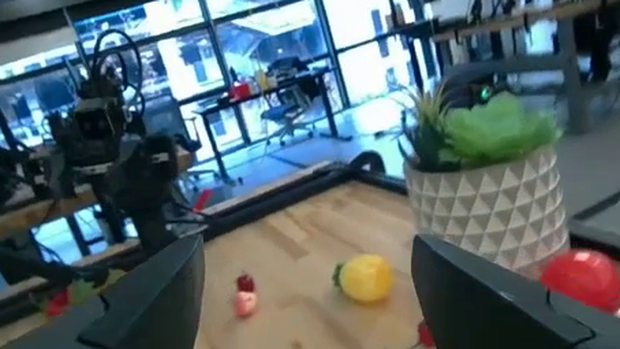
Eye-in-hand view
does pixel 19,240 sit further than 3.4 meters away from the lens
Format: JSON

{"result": false}

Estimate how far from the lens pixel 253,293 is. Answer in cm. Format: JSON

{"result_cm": 50.2}

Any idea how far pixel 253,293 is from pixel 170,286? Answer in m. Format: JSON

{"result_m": 0.443}

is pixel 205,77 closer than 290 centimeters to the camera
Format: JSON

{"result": false}

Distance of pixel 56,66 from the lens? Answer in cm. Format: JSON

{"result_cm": 384.3}

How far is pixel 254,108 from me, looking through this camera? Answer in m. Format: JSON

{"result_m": 4.371}

